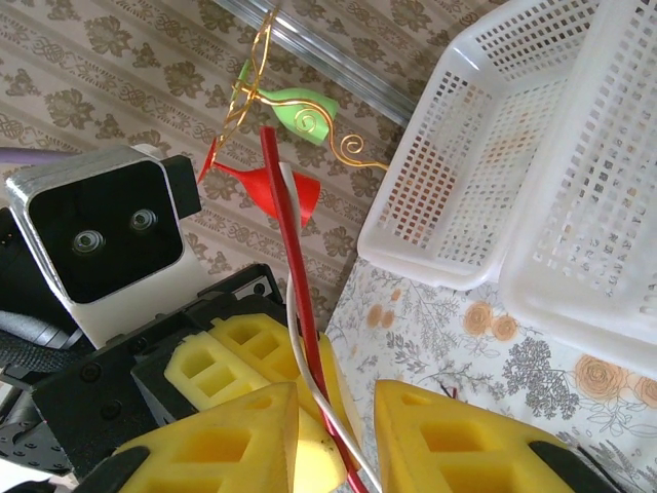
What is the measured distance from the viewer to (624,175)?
32.4 cm

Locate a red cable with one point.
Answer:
(291, 242)

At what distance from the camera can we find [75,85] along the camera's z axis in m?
0.662

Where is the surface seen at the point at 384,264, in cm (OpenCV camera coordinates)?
(6.2, 2.2, 47.5)

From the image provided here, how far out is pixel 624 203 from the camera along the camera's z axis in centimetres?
32.4

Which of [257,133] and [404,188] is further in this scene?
[257,133]

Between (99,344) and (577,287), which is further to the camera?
(577,287)

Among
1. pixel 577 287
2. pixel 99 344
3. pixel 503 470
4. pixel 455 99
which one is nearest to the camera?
pixel 503 470

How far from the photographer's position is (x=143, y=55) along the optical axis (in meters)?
0.695

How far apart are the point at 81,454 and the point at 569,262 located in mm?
331

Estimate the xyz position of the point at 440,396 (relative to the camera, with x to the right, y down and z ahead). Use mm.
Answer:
(22, 30, 80)

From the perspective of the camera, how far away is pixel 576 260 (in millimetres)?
315

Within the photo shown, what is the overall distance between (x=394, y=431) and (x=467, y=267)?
1.516 feet

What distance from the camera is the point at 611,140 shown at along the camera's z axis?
32.1 cm

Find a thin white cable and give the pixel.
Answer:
(298, 348)

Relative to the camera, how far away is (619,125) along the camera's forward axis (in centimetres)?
32.2

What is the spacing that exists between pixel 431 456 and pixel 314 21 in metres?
0.808

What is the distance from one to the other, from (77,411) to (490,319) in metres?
0.406

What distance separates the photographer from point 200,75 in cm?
73.1
